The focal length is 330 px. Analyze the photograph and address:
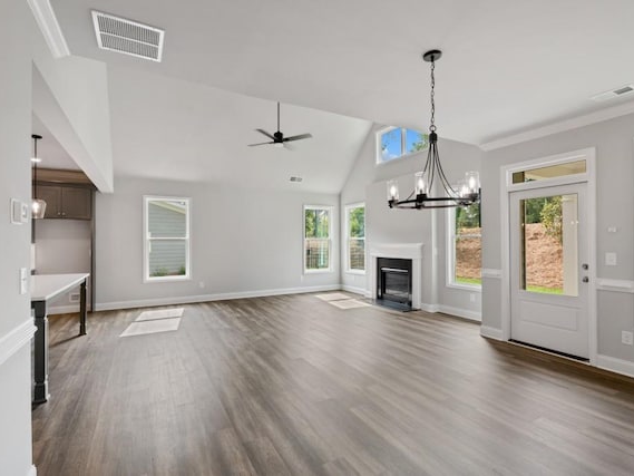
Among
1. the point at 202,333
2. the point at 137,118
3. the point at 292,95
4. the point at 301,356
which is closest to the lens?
the point at 292,95

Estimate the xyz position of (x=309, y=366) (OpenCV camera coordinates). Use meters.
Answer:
(-0.09, 1.38, 3.59)

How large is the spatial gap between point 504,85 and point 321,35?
5.92 ft

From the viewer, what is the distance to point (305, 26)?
2.14 metres

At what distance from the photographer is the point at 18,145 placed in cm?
160

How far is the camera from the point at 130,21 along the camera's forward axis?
2046 mm

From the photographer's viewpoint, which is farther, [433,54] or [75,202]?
[75,202]

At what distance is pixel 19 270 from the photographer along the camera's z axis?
165 cm

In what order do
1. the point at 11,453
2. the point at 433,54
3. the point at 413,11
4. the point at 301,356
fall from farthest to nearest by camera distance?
1. the point at 301,356
2. the point at 433,54
3. the point at 413,11
4. the point at 11,453

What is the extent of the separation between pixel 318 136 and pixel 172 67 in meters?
4.80

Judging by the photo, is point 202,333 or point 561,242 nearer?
point 561,242

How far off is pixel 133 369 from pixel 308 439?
2.26 meters

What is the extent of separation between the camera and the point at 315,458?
2053mm

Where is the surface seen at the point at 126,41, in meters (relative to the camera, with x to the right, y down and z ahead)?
(-1.30, -1.34, 2.24)

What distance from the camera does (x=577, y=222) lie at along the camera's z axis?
3816 millimetres

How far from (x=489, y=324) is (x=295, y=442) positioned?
3.53 m

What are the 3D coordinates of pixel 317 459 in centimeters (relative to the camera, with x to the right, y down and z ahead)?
(0, 136, 204)

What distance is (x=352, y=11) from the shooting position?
2.01m

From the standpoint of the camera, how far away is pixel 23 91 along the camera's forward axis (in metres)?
1.63

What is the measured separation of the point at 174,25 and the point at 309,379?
10.1 feet

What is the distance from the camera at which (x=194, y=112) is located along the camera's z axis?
587 cm

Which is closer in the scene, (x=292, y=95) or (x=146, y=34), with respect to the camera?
(x=146, y=34)

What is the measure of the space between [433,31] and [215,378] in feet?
11.2
